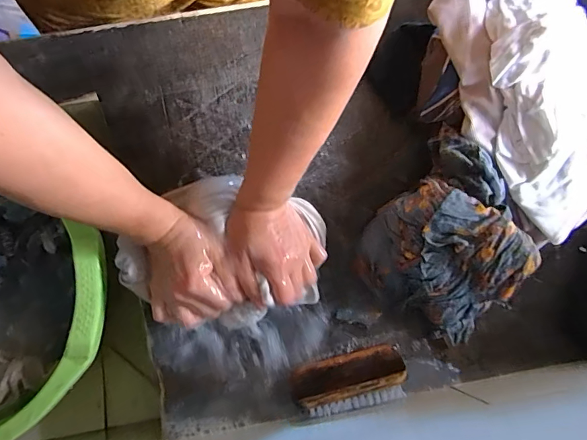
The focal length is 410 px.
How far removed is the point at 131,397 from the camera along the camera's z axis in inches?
24.71

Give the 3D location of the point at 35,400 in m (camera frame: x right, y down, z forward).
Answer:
(-0.287, 0.200, 0.460)

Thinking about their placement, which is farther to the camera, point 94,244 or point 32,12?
point 32,12

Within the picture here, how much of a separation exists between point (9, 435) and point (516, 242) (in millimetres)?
578

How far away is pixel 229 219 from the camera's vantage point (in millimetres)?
443

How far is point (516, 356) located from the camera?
490mm

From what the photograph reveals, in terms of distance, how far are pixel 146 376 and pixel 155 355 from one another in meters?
0.179

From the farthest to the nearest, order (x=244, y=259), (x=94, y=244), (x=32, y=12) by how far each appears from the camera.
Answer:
1. (x=32, y=12)
2. (x=94, y=244)
3. (x=244, y=259)

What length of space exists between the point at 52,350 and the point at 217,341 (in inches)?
8.63

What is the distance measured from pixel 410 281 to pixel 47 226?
0.468 metres

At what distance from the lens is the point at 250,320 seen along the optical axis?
47.7 centimetres

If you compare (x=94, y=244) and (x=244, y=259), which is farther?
(x=94, y=244)

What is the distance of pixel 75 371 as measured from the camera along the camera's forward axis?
1.538 ft

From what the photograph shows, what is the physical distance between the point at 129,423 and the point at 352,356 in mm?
367

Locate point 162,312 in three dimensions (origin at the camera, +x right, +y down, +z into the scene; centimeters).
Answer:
(-14.4, 10.2, 45.6)

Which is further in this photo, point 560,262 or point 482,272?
point 560,262

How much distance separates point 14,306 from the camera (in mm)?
534

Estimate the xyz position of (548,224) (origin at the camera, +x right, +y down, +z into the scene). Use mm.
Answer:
(278, 5, 451)

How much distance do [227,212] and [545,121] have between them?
1.117ft

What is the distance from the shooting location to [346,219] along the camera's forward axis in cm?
50.1

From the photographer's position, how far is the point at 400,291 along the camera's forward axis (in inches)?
18.61

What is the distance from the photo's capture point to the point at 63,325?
20.96 inches

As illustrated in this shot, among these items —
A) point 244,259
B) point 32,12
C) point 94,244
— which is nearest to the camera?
point 244,259
